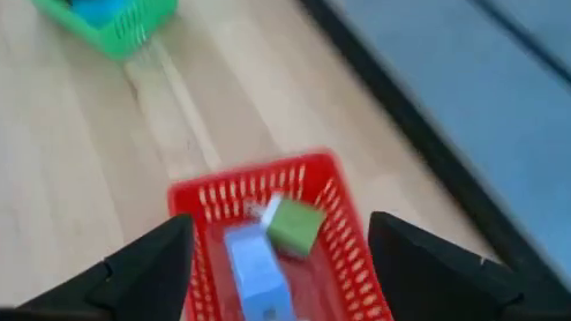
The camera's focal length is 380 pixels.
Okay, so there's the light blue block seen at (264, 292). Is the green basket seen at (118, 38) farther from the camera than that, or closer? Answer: farther
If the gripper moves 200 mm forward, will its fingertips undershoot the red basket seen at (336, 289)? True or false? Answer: False.
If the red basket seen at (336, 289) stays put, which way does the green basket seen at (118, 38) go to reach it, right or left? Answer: right
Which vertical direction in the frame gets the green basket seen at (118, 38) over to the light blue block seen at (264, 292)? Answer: down
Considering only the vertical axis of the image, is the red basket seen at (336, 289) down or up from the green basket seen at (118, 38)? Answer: down
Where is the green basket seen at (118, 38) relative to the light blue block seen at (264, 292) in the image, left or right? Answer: left
